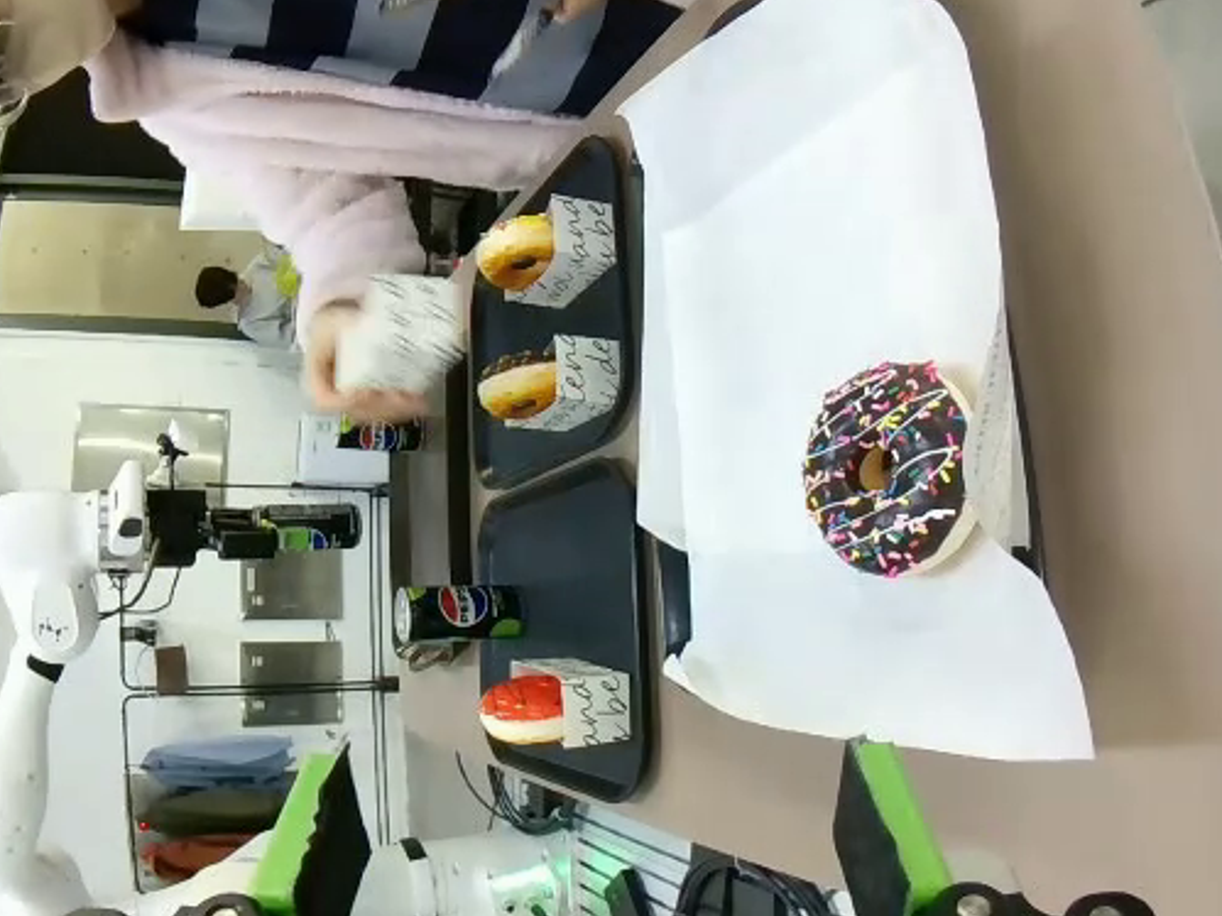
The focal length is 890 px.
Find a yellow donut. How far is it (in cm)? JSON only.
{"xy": [517, 246], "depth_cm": 67.1}
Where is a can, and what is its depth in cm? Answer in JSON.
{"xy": [459, 611], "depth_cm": 73.3}
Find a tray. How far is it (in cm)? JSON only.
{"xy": [562, 540], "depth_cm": 70.1}
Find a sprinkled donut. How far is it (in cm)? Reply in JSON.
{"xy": [882, 459], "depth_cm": 34.9}
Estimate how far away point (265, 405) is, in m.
3.865
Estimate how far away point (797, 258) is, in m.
0.445
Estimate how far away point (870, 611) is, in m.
0.391
